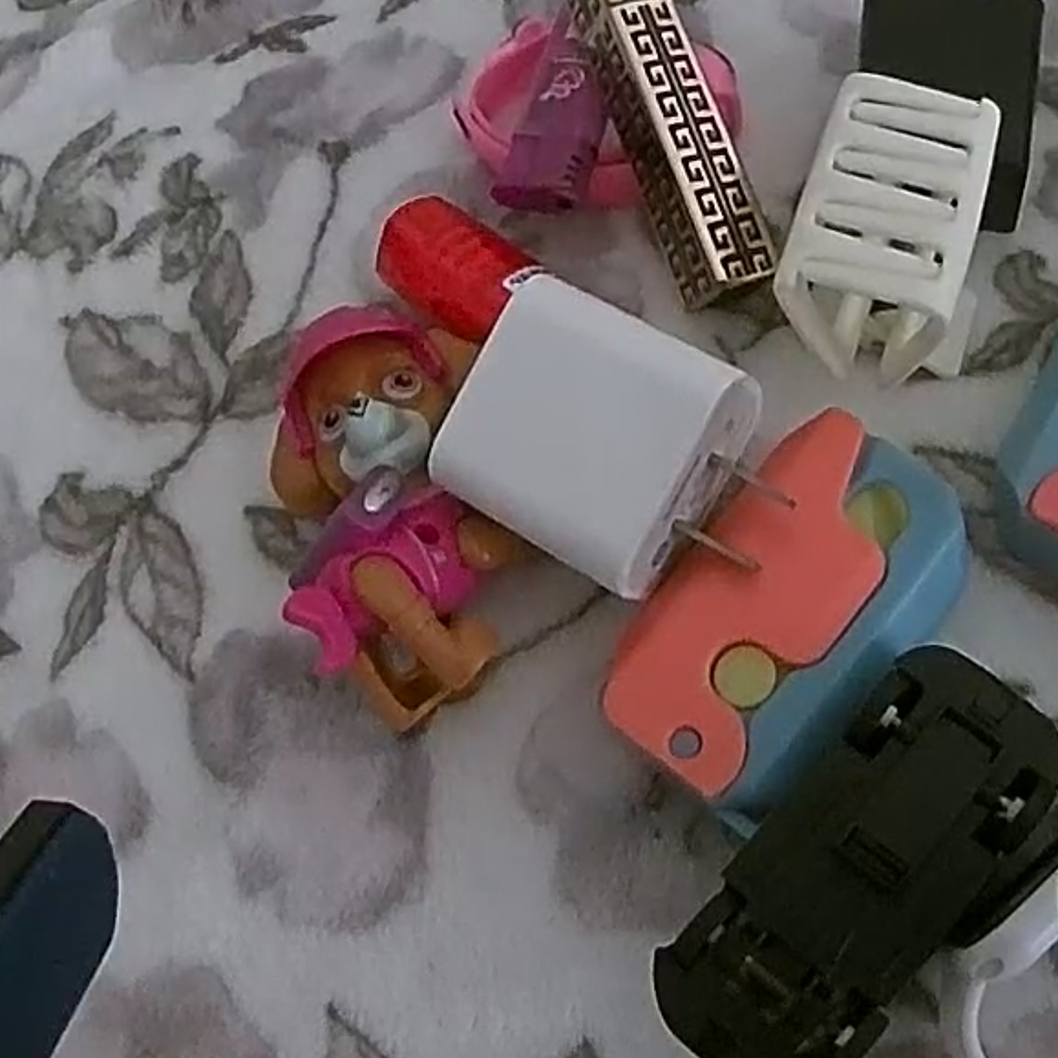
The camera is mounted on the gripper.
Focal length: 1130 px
Input: Suppose wrapping paper unrolled sideways across the frame reached the red cylinder near x=439, y=262 first and the gold patterned bar second. Which edge, left or right, did it start at?
Output: left
Input: In a Ken Burns effect going from the red cylinder near x=439, y=262 to the gold patterned bar, does the view drift left or right?
Output: right
Input: Going from the bottom of the image toward the top, which do you get to later: the white charger cube near x=591, y=428 or the gold patterned bar?
Output: the gold patterned bar
